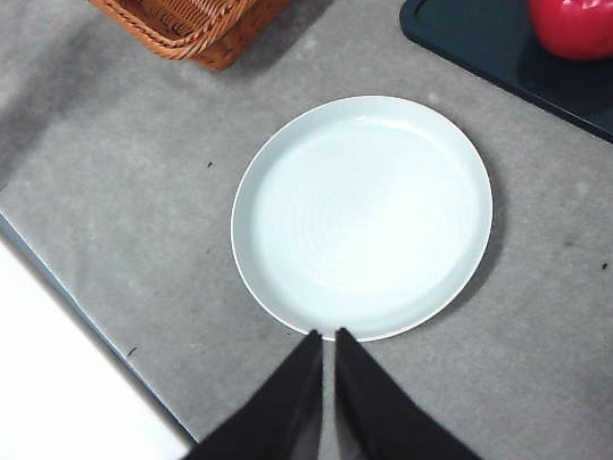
<question>Taking depth into account, what's the distance between the grey plate at pixel <293, 293> and the tomato at pixel <594, 2> in centimeters?</question>
<answer>26.7</answer>
<question>Where along the depth axis is the grey plate at pixel <293, 293>, counting from the camera in centimeters?</question>
<answer>36.1</answer>
<question>Camera distance of the spot at <512, 403> in centimeters?</question>
<answer>30.2</answer>
<question>What's the distance to the spot at <293, 215> from the camera position in centimeters?</question>
<answer>38.3</answer>
